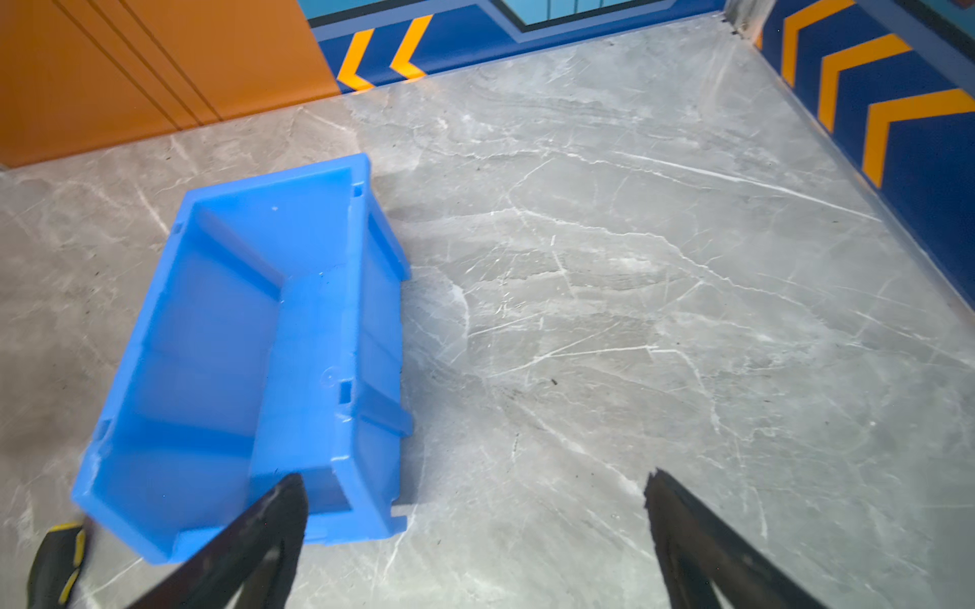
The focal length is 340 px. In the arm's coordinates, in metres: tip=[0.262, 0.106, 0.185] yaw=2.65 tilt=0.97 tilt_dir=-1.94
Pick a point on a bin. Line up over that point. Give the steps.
Bin: at (255, 390)
Going straight down, the gripper lands at: (515, 488)
Error right in the picture ≈ -0.223 m
Error up in the picture ≈ 0.073 m
Picture right, in the arm's axes = (cos(yaw), sin(yaw)) = (cos(2.65), sin(2.65)) = (-0.882, 0.472)
Picture up, in the arm's axes = (-sin(yaw), cos(yaw)) = (-0.472, -0.882)
Move = error right × picture right + error up × picture up = -0.223 × (-0.882, 0.472) + 0.073 × (-0.472, -0.882) = (0.162, -0.170) m
Goal = tip + move = (0.262, 0.106) + (0.162, -0.170) = (0.424, -0.064) m
Distance to move = √(0.162² + (-0.170)²) = 0.235 m
Lined up already (within 0.02 m)? 0.235 ≥ 0.02, so no
